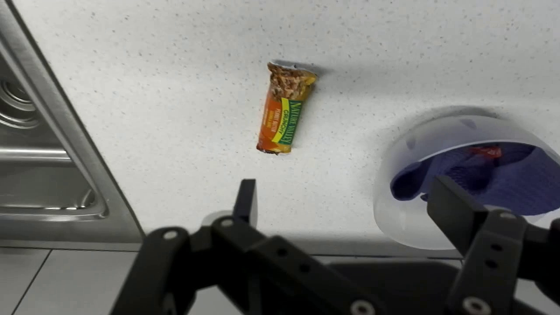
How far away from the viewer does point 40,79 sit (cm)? 35.4 centimeters
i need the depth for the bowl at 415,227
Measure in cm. 45.1 centimeters
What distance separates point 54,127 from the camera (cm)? 40.1 centimeters
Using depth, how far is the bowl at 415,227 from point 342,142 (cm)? 16.9 centimeters
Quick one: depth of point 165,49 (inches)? 12.8 inches
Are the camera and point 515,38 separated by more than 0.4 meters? no
